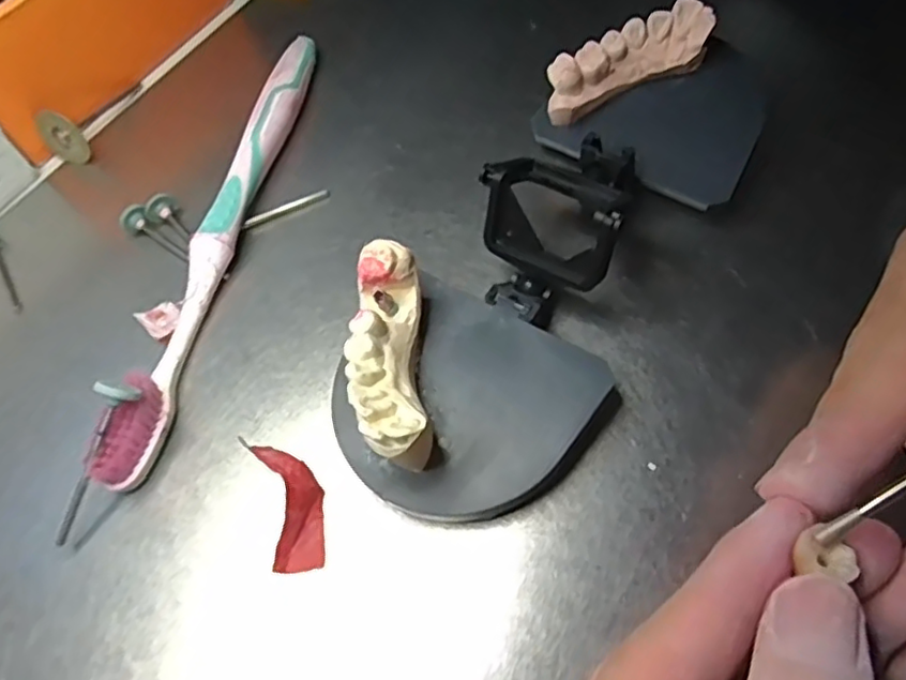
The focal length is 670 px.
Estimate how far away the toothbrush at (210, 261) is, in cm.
22.4
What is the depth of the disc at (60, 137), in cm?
25.4
